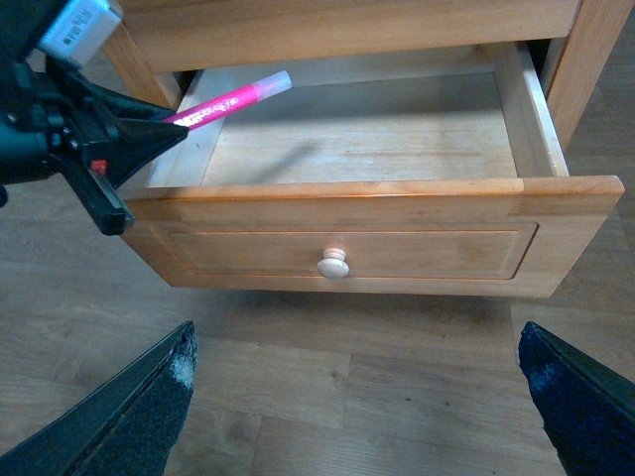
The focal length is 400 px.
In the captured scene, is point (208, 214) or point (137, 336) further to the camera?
point (137, 336)

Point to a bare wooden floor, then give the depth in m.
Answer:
(342,337), 0.626 m

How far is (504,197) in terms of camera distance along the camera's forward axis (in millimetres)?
240

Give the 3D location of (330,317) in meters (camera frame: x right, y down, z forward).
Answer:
(0.021, 0.123, 0.648)

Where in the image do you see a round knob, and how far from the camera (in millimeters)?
(332, 264), 298 millimeters

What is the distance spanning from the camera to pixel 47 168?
223 mm

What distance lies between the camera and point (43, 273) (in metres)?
0.818

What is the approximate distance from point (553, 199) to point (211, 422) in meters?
0.545

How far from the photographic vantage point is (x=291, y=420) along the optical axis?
0.567 m

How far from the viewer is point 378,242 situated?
11.57 inches

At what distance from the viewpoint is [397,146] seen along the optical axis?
1.378 feet

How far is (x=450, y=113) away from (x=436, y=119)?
0.018 meters

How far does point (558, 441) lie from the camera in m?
0.086

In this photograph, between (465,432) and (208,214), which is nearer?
(208,214)

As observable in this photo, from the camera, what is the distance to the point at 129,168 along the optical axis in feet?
0.800

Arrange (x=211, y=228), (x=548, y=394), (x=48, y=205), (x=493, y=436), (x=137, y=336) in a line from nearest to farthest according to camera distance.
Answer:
(x=548, y=394) < (x=211, y=228) < (x=493, y=436) < (x=137, y=336) < (x=48, y=205)

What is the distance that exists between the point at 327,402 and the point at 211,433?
0.177 m

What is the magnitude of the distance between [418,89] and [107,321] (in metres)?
0.654

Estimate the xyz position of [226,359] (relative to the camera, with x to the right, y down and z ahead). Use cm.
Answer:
(-14.7, 18.8, 63.6)
